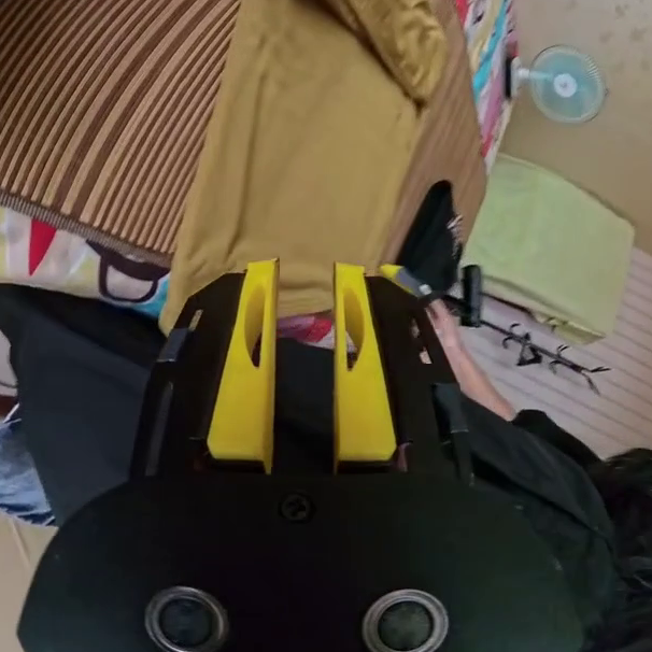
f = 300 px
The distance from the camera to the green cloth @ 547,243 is 226 centimetres.
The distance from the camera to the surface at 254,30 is 25 centimetres.
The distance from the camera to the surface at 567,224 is 215 centimetres.
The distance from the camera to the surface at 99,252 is 26 centimetres.
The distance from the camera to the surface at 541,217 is 223 centimetres.
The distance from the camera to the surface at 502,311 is 277 centimetres.
